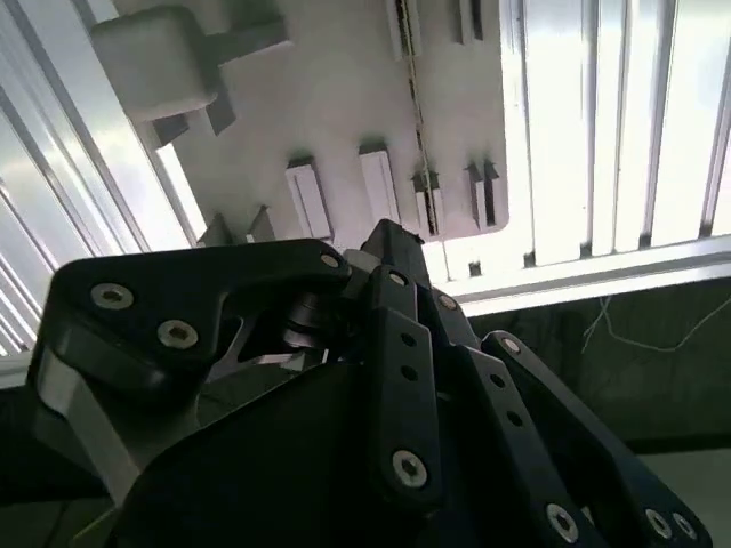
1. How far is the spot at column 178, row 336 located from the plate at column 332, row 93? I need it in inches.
About 8.9 in.
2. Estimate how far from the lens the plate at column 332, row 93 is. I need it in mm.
Looks like 268 mm.
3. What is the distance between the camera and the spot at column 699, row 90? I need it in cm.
Maybe 26.5 cm.
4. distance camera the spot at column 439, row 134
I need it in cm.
Around 27.8 cm.
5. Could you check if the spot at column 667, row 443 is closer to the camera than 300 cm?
Yes.
